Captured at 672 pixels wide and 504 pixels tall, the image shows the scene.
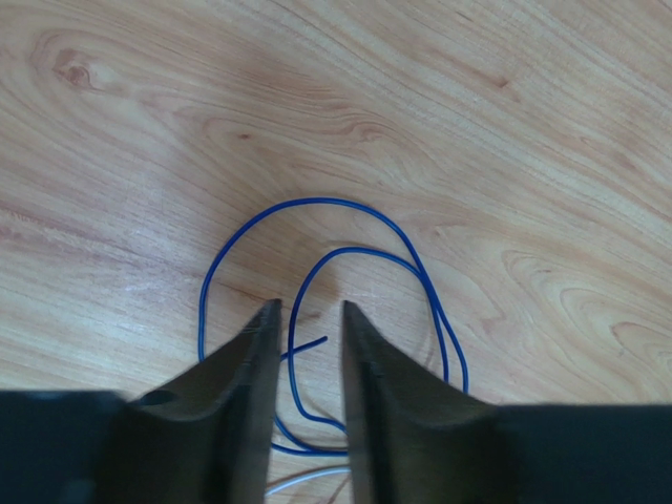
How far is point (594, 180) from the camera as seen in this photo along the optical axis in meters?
0.168

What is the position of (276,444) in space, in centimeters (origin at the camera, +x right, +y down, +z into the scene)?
(-2.3, 7.4, 17.2)

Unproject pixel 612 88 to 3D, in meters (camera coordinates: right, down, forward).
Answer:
(0.094, -0.056, 0.159)

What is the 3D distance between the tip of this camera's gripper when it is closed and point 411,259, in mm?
41

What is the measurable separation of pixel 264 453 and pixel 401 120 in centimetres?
10.7

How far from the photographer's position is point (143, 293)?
14.6cm

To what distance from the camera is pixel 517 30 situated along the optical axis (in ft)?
0.481

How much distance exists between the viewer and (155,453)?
0.038m

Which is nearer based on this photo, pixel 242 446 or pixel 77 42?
pixel 242 446

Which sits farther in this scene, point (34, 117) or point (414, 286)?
point (414, 286)

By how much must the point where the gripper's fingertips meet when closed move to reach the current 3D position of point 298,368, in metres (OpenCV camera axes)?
(-0.005, 0.023, 0.017)

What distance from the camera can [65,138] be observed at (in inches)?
5.06

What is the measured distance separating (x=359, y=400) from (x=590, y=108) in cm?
13.6

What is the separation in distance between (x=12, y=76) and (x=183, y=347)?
3.78 inches

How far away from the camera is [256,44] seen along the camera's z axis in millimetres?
132

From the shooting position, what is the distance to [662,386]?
0.205 m

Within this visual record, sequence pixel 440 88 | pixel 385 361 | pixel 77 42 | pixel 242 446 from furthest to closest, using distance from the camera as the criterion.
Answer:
pixel 440 88
pixel 77 42
pixel 385 361
pixel 242 446

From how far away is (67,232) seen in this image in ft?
0.446

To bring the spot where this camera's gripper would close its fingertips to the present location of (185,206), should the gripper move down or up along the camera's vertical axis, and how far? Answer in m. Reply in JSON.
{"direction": "up", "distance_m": 0.034}

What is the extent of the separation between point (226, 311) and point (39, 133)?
0.255 feet

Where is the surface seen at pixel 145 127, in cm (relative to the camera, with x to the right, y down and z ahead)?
(-5.7, -3.7, 13.2)

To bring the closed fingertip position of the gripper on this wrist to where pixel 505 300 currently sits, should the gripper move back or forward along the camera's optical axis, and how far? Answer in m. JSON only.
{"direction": "forward", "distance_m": 0.026}

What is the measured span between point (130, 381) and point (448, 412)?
0.126 metres

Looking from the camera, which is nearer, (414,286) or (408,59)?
(408,59)

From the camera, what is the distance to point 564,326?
0.184 m

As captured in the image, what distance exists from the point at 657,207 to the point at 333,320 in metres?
0.131

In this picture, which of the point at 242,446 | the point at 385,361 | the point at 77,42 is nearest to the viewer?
the point at 242,446
